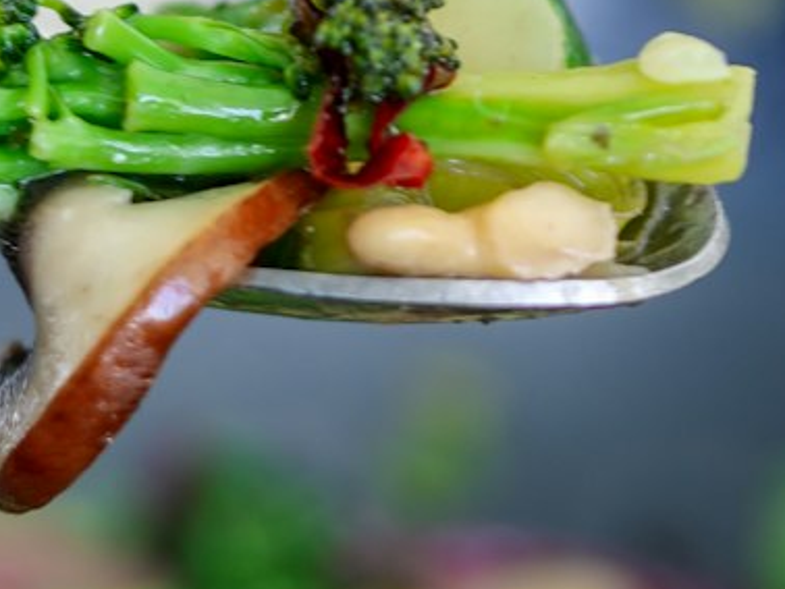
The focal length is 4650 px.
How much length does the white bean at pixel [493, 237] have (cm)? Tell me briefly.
About 2.2 centimeters, I think.
